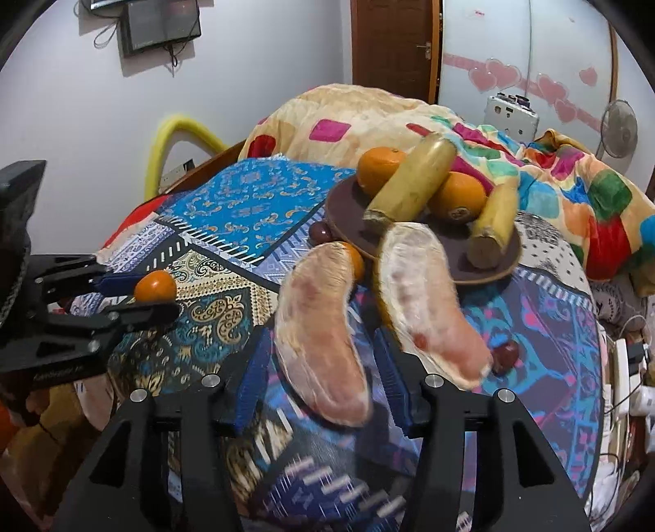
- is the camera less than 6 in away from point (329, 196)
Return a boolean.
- False
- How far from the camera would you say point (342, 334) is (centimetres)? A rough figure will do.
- Measured from the camera, point (342, 334) is 12 cm away.
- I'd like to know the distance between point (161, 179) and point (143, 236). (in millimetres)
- Taking depth into account, point (161, 179) and point (143, 236) are 1052 mm apart.
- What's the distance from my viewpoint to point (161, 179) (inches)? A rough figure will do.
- Relative to the camera, point (161, 179) sits at a depth of 40 in.
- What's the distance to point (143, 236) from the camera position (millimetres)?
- The depth of point (143, 236) is 242 mm.
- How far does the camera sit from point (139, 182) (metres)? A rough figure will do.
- Point (139, 182) lies at roughly 0.91 m from the camera.
